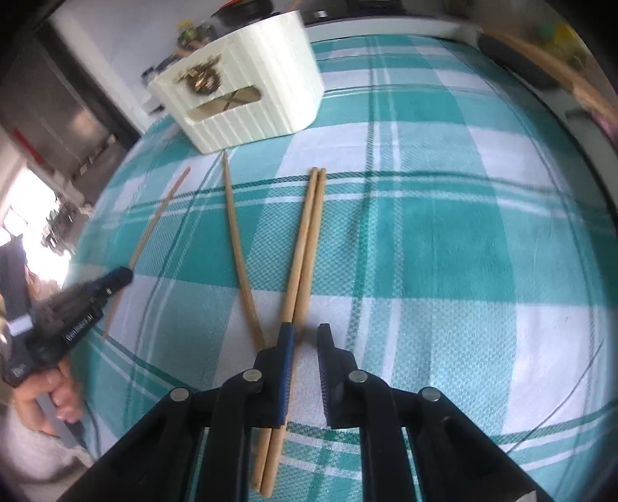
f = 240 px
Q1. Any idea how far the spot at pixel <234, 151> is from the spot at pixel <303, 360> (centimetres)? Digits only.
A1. 23.1

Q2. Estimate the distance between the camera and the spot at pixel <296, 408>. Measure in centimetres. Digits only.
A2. 11.4

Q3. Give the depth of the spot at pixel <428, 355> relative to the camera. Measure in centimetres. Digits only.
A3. 10.5

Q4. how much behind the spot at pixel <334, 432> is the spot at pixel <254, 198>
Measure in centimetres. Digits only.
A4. 8.9

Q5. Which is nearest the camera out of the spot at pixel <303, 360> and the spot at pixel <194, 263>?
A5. spot at pixel <303, 360>

